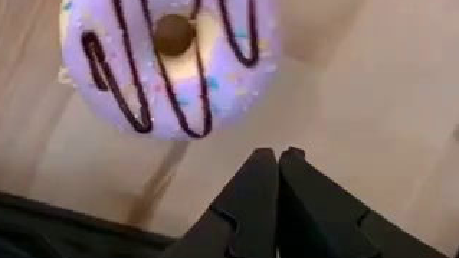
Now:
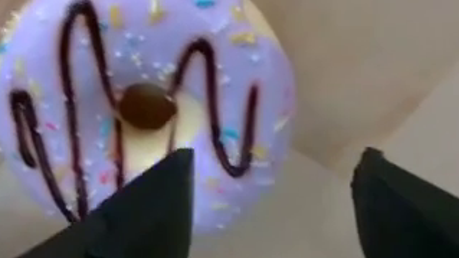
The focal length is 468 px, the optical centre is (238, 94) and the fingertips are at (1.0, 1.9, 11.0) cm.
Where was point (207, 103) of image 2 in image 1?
[221, 14]
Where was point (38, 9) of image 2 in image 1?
out of view
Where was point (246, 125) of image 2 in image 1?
[250, 26]
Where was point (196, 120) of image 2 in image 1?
[214, 31]
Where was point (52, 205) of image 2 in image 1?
[122, 118]
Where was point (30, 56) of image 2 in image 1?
[93, 5]
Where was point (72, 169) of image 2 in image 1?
[134, 85]
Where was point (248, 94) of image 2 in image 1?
[247, 3]
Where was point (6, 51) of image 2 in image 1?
[72, 5]
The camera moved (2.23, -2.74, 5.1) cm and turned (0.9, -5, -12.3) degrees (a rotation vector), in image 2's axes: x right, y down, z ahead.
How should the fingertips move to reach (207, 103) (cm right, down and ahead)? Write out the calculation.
Same point in image 1: (221, 14)
Lens distortion: small
With the camera's turn undone = (221, 14) rotated by (-0.9, 5, 12.3) degrees = (278, 24)
Shift in y = 24 - 103 = -79 px
Pixels from centre = 24 - 94 = -70 px
Depth = (focal length * move down - pixels from centre * move ahead) / shift = (468 * (-2.74) - (-70) * 5.1) / (-79) = (-1282.32 - (-357)) / (-79) = -925.32 / (-79) = 11.7 cm
Right of the camera = (x - centre x) * depth / focal length = (207 - 238) * 11.7 / 468 = -0.8 cm
Down from the camera = (y - centre y) * depth / focal length = (103 - 94) * 11.7 / 468 = 0.2 cm
From the fingertips = (right, down, depth) - fingertips = (-0.8, 0.2, 11.7) - (1.0, 1.9, 11.0) = (-1.8, -1.7, 0.7) cm
Between the fingers? maybe
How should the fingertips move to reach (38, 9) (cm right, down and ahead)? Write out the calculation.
Same point in image 1: out of view, so can't triangulate
Depth ≈ 11.2 cm
Right of the camera = (x - centre x) * depth / focal length = (38 - 238) * 11.2 / 468 = -4.8 cm
Down from the camera = (y - centre y) * depth / focal length = (9 - 94) * 11.2 / 468 = -2.0 cm
From the fingertips = (right, down, depth) - fingertips = (-4.8, -2.0, 11.2) - (1.0, 1.9, 11.0) = (-5.8, -3.9, 0.2) cm
Between the fingers? no
